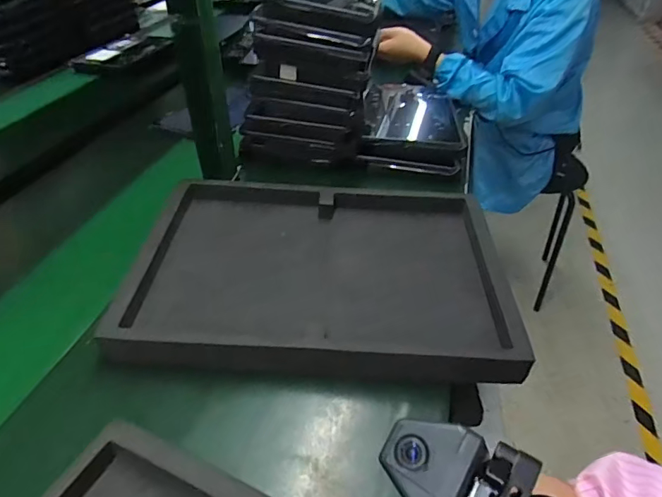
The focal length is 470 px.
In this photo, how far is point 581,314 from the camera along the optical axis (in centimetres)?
145.9

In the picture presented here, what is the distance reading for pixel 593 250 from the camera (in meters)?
1.73

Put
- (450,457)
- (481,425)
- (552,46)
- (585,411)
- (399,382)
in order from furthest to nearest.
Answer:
(585,411) > (552,46) > (481,425) > (399,382) > (450,457)

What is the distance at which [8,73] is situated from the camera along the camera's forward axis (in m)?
1.09

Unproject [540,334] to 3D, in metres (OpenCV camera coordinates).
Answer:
(0.648, 0.266, 1.456)

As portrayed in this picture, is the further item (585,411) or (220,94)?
(585,411)

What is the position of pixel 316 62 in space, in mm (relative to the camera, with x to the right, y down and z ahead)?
(-21, -265, 670)

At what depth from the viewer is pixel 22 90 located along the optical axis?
110.5 centimetres

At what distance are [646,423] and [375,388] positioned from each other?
1.15 metres

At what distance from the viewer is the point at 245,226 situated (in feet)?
2.00

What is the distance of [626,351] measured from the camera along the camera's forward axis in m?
1.39

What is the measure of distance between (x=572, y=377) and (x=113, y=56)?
150.8 cm

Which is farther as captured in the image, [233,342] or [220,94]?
[220,94]

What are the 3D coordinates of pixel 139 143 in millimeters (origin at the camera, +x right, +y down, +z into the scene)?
(-469, -256, 1150)

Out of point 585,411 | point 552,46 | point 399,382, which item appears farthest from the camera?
point 585,411

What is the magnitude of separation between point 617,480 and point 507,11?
93.7cm

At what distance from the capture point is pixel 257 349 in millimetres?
470

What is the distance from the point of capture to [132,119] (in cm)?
112.6

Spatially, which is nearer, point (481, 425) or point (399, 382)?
point (399, 382)

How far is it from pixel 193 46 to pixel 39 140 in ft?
2.40

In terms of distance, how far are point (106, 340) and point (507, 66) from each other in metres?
0.86

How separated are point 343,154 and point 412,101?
0.29 meters

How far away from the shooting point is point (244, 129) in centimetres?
76.5
